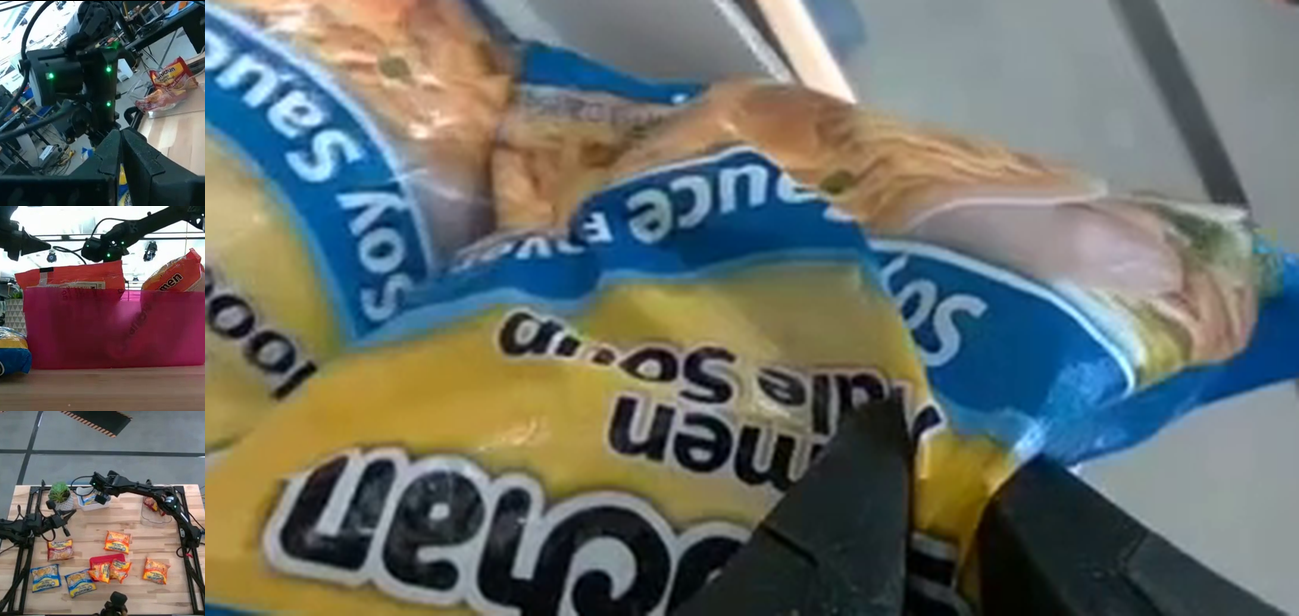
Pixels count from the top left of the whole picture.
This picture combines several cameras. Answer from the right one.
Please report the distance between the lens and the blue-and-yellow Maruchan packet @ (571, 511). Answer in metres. approx. 0.116 metres
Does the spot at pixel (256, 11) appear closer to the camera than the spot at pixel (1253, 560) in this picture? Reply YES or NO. YES
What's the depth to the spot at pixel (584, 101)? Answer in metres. approx. 0.171 metres
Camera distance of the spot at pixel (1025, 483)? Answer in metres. approx. 0.082 metres
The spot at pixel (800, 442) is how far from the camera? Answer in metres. approx. 0.112 metres
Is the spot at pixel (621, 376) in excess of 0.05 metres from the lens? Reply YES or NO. YES
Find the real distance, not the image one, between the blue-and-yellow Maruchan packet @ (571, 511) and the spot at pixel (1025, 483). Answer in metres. approx. 0.055 metres
